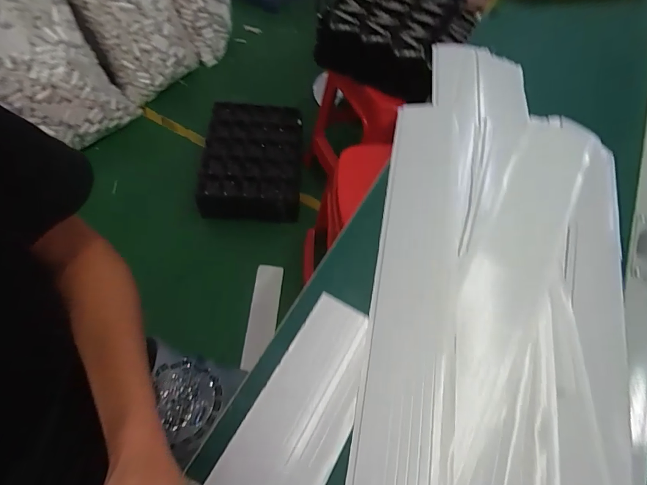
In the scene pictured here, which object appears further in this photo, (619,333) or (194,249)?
(194,249)

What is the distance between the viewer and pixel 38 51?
3.776 ft

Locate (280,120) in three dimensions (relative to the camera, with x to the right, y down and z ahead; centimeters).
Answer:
(-16.1, -45.7, 140.4)

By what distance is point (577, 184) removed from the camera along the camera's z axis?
421mm

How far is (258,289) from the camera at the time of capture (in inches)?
47.59

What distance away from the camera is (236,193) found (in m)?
1.227

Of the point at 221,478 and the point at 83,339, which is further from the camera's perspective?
the point at 221,478

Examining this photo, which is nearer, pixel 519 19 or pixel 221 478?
pixel 221 478

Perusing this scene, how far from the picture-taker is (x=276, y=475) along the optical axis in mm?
418

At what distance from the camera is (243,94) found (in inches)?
77.17

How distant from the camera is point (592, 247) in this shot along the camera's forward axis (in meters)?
0.441

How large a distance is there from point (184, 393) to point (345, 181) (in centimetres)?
53.3

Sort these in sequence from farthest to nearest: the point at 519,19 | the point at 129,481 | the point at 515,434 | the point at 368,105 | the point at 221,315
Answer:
the point at 221,315 → the point at 368,105 → the point at 519,19 → the point at 515,434 → the point at 129,481

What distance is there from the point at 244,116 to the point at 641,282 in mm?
1299

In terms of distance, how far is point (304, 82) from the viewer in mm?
1875

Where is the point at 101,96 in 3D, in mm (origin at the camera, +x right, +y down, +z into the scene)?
(-778, -513, 1312)

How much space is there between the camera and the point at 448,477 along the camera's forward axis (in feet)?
0.998

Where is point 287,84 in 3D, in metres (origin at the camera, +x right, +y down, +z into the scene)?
(-0.185, -0.806, 1.911)

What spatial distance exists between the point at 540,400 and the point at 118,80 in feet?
5.573

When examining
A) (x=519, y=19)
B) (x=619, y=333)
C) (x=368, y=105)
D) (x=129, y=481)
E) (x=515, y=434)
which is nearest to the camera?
(x=129, y=481)

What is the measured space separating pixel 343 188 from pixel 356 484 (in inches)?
24.16

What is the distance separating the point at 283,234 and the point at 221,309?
0.353m

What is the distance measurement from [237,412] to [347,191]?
0.589 metres
